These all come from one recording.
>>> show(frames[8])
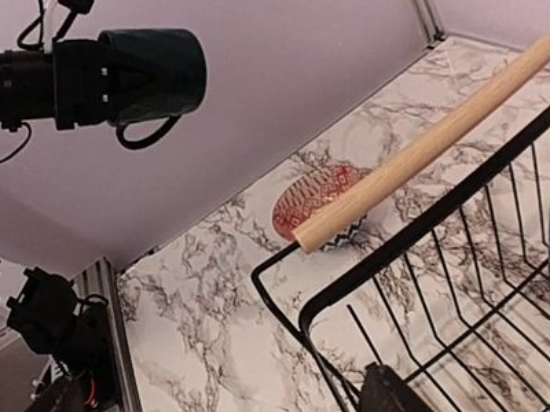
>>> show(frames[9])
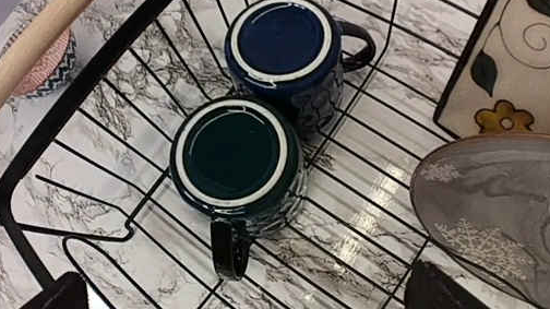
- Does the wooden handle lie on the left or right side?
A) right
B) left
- B
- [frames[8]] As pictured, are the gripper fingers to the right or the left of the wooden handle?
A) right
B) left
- B
